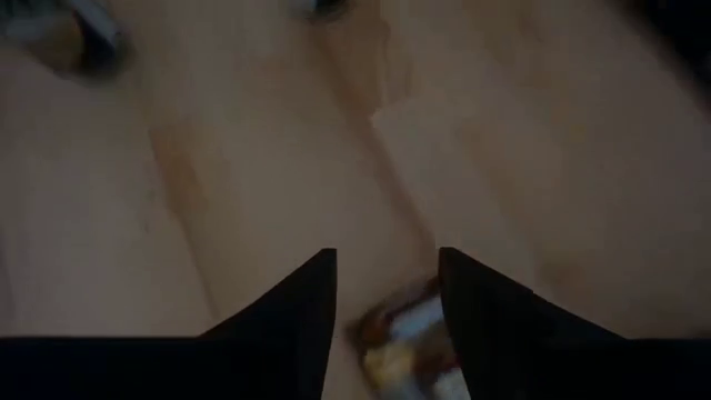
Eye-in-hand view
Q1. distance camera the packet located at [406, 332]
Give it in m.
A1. I'd estimate 0.186 m.

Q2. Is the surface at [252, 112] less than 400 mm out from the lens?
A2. Yes.

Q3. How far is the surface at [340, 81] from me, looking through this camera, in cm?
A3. The camera is 25.1 cm from the surface at [340, 81].

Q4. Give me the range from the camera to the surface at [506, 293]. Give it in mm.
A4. It's roughly 74 mm from the lens.

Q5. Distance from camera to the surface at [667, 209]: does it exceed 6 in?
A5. Yes.

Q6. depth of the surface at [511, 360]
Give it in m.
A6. 0.066 m, roughly.

